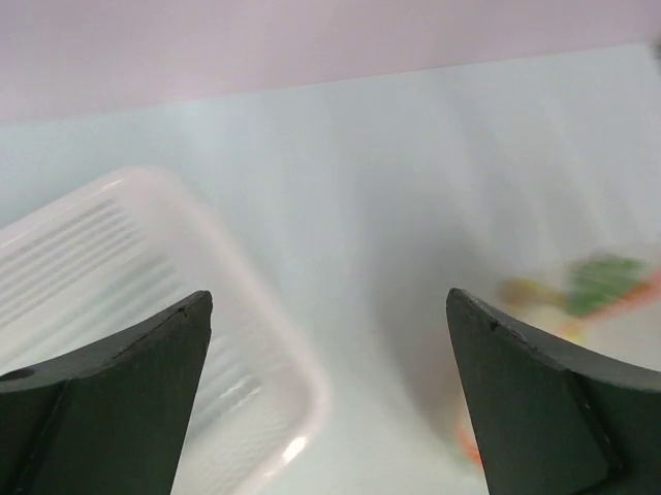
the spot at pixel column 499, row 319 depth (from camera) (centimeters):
10.7
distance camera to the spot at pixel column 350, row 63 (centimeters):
46.2
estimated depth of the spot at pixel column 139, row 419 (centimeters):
9.0
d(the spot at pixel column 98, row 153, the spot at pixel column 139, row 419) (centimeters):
39.3
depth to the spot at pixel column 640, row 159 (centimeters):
58.9
